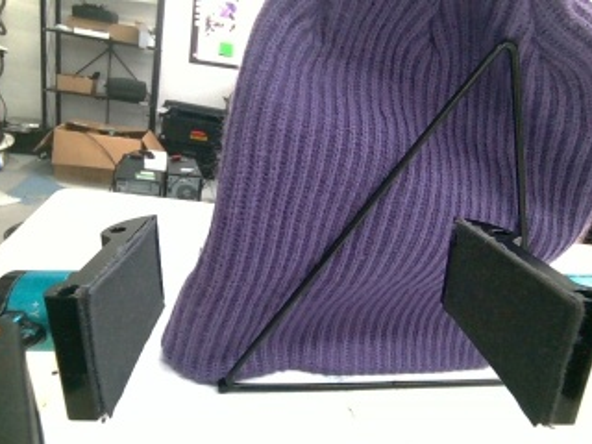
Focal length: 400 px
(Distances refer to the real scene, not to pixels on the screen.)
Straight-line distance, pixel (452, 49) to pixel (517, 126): 4.6cm.
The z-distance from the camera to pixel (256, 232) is 17.2cm.
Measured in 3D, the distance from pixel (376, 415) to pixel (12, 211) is 210.3cm.
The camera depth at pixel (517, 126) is 19.1cm.
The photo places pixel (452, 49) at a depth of 18.7cm.
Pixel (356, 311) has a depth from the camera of 21.8cm.
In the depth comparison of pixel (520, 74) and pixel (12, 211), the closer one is pixel (520, 74).
